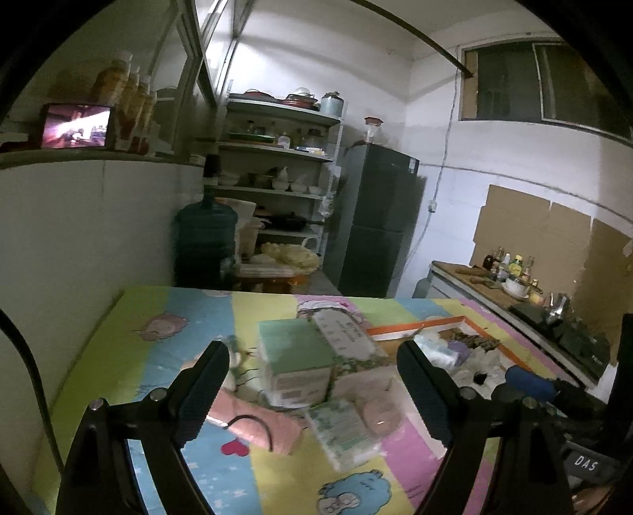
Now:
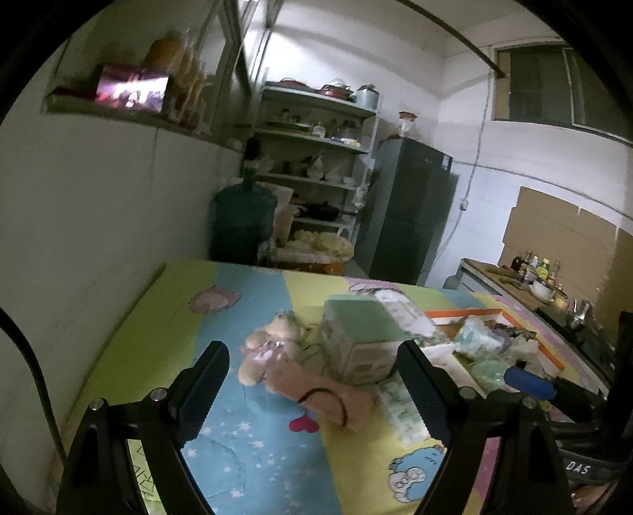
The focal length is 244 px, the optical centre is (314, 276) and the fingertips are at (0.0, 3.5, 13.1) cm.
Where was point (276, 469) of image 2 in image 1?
[208, 488]
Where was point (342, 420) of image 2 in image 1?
[270, 446]
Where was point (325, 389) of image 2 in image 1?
[251, 415]
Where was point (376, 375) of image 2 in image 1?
[308, 400]
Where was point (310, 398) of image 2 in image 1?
[236, 424]
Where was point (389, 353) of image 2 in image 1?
[320, 379]
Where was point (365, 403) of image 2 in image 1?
[294, 430]
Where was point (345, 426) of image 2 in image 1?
[273, 451]
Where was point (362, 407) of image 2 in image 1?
[291, 434]
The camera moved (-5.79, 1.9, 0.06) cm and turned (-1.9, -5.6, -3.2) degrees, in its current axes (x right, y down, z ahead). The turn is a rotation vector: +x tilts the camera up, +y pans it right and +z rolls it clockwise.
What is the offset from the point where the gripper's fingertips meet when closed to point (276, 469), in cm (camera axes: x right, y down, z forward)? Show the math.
Same point in image 1: (208, 488)
Lens distortion: too large to triangulate
Depth ≈ 14.9 cm
Right of the camera ≈ -3.1 cm
Down from the camera ≈ 15.6 cm
Offset = (right, down, depth) - fingertips = (-3.1, 15.6, 14.9) - (0.0, 3.5, 13.1) = (-3.1, 12.1, 1.8) cm
Between the fingers? no
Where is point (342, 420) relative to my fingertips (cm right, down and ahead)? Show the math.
Same point in image 1: (270, 446)
Lens distortion: too large to triangulate
Depth ≈ 19.1 cm
Right of the camera ≈ 2.6 cm
Down from the camera ≈ 13.0 cm
Offset = (right, down, depth) - fingertips = (2.6, 13.0, 19.1) - (0.0, 3.5, 13.1) = (2.6, 9.5, 6.0) cm
Between the fingers? no
